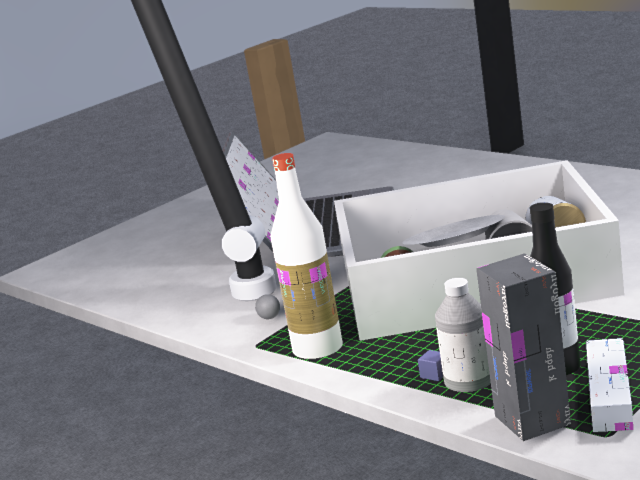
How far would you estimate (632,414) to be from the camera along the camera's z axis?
142.9 cm

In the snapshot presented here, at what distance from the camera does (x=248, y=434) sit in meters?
2.939

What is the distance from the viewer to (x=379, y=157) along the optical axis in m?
2.601

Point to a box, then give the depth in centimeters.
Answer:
(524, 345), 141.2 centimeters

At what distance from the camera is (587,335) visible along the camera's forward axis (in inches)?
66.18

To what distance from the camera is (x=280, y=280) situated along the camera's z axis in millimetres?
1732

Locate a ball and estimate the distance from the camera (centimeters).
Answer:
[267,306], 188.6 centimeters

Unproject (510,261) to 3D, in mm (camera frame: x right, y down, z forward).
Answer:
(230, 26, 1445)

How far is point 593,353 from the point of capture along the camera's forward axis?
5.098ft

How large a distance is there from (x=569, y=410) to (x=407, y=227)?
0.632 m

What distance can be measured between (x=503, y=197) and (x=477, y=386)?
1.706 feet

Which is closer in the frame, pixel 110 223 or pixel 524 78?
pixel 110 223

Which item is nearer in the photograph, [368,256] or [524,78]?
[368,256]

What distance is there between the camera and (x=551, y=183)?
2.017 meters

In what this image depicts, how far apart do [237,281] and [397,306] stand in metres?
0.334

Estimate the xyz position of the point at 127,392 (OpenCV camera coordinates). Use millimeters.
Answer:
(-525, 416, 3258)

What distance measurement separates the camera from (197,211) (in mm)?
2464

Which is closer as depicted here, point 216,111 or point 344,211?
point 344,211

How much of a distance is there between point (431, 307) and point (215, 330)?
0.360 meters
